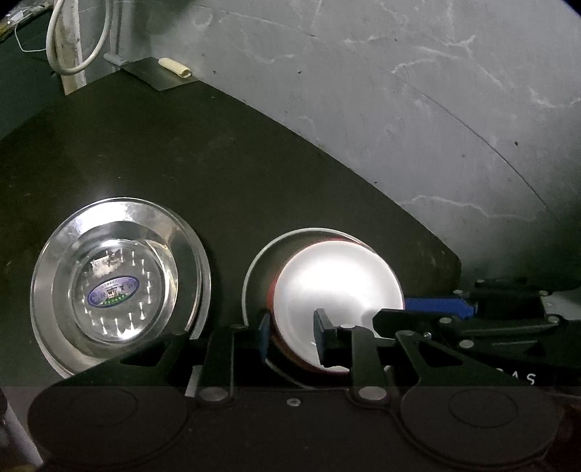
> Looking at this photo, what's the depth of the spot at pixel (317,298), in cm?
17.9 cm.
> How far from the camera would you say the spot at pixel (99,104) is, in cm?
30.9 cm.
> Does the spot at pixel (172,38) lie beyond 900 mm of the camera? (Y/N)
N.
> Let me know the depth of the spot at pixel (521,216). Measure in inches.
9.6 in.
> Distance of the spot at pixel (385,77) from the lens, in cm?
24.9 cm.
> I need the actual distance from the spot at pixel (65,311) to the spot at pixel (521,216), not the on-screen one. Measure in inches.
18.9 in.
